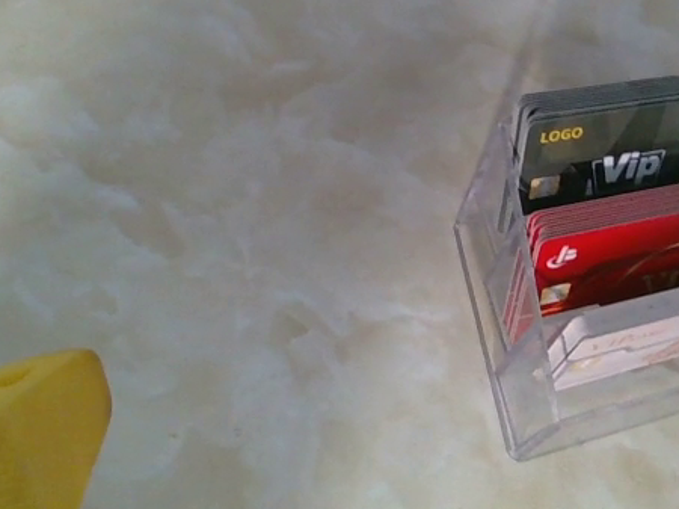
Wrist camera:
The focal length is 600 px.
> So, is the dark grey card at (x=631, y=145) currently left of my fingers? Return a boolean.
false
> is the gripper left of the red card at (x=649, y=251)? Return a boolean.
true
